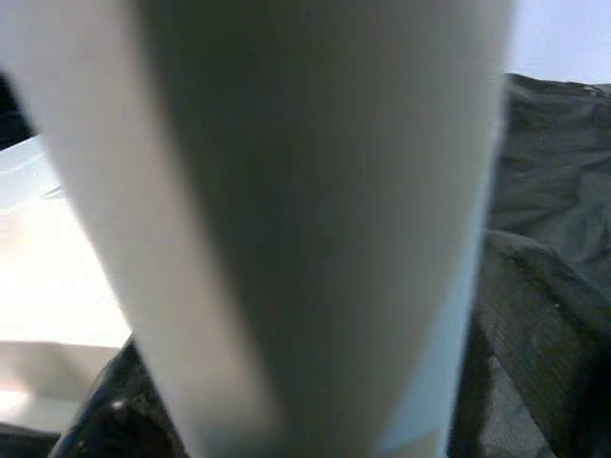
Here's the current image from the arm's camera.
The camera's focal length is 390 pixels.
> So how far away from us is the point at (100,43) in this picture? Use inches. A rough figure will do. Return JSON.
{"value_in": 3}
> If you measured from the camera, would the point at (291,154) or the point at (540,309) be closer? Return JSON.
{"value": "point at (540,309)"}
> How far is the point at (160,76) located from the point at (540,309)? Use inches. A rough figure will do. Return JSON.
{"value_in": 3}
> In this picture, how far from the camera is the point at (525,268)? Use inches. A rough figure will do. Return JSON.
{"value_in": 3}
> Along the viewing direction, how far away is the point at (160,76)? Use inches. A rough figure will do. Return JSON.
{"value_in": 3}
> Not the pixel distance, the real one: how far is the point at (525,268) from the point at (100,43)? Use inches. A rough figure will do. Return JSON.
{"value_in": 4}
